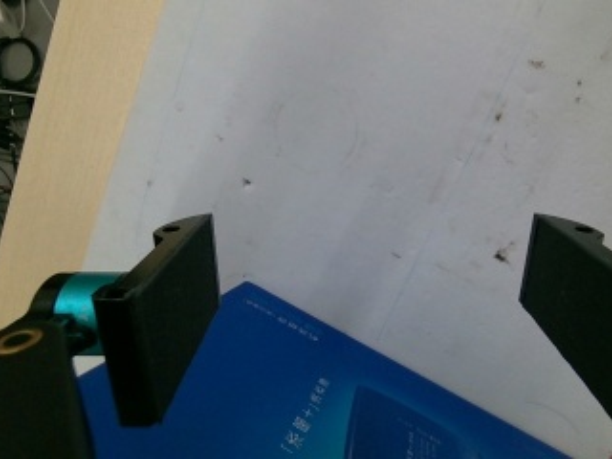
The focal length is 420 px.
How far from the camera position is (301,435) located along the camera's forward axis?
6.28 inches

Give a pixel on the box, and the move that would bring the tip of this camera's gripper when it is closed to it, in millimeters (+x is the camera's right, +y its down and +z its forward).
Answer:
(312, 402), offset (-14, 68, 67)

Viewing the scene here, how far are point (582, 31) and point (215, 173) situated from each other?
8.60 inches

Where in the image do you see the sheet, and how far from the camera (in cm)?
(389,123), 23.2 cm

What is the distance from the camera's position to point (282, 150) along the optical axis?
0.253m

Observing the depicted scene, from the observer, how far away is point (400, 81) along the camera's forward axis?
22.7 centimetres

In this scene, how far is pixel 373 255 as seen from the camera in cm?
24.6

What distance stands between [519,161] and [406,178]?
0.199 ft

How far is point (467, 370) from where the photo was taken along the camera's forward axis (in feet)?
0.783

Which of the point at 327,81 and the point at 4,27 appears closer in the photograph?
the point at 327,81

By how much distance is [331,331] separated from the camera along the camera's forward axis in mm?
251

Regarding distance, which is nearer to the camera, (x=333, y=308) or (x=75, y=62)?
(x=333, y=308)

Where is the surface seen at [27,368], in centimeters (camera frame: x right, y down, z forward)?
(-3.8, 1.9, 6.0)

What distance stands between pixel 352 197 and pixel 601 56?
0.147 m

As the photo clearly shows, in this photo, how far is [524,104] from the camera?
0.211 m

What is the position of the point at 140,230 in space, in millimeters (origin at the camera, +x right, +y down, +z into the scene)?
(-112, 1, 291)

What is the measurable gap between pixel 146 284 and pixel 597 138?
0.746 ft

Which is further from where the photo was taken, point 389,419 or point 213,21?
point 213,21

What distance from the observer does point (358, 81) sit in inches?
9.22
